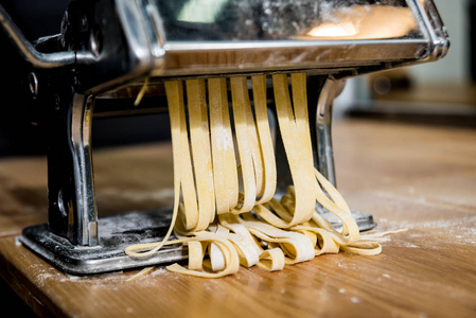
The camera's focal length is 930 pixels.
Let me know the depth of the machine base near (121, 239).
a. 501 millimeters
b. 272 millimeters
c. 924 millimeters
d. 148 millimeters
a
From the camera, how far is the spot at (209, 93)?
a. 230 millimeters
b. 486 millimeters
b
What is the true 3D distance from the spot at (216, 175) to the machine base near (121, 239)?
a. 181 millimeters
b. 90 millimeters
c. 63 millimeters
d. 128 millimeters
c
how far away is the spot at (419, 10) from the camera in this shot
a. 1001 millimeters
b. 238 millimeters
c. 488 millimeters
c
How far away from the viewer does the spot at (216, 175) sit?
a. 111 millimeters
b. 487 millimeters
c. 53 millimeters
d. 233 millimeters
b
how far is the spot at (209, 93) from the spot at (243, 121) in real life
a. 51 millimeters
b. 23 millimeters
b
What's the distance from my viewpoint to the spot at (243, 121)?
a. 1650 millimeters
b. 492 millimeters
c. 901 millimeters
b
